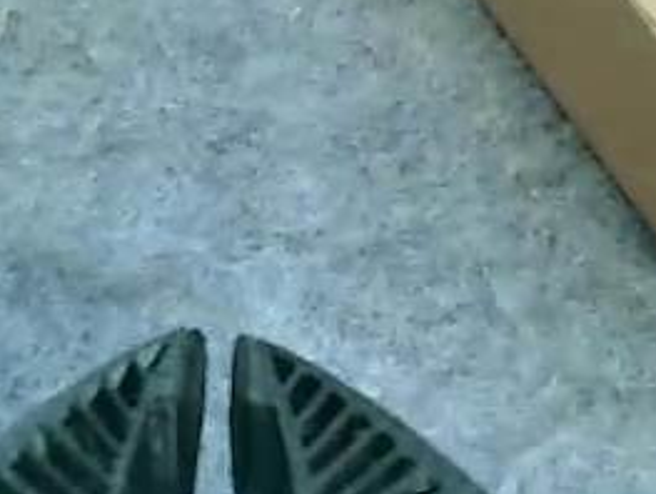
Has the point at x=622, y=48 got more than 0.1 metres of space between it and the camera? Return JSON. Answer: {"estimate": true}
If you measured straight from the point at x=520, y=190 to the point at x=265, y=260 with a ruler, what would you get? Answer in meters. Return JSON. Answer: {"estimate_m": 0.046}
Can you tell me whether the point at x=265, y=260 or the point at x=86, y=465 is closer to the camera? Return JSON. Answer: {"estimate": "point at x=86, y=465"}
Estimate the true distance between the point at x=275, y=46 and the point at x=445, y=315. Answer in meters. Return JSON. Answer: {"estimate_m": 0.060}
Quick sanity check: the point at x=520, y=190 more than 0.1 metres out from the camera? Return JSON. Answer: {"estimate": true}
